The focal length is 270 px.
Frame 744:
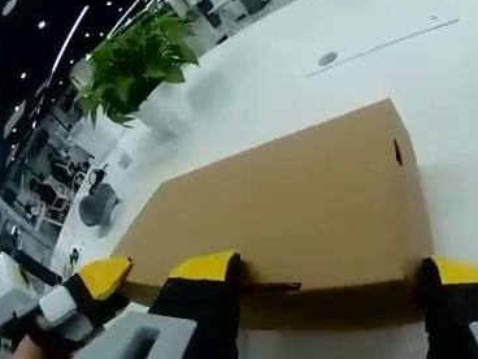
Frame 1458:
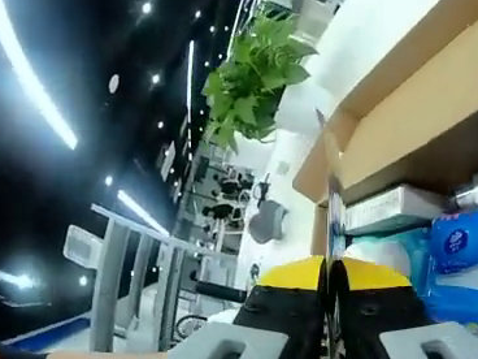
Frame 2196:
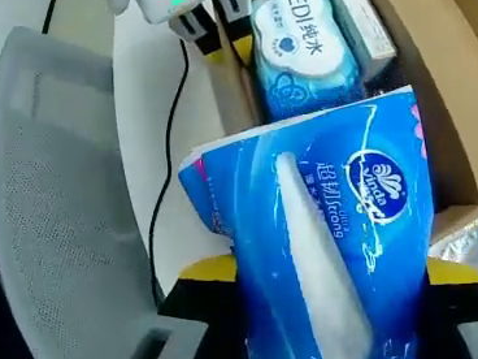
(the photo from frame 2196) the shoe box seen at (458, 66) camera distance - 17.6 centimetres
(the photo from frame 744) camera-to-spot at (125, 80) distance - 55.9 centimetres
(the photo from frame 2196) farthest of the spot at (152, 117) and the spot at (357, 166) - the spot at (152, 117)
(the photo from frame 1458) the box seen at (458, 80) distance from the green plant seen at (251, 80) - 51.2 centimetres
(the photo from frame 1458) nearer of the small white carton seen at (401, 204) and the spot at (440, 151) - the spot at (440, 151)
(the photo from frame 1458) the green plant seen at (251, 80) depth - 60.7 centimetres
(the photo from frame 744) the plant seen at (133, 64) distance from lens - 59.2 centimetres
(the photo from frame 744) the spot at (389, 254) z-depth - 8.5 centimetres
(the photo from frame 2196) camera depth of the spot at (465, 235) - 22.4 centimetres
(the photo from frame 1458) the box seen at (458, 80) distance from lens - 13.8 centimetres
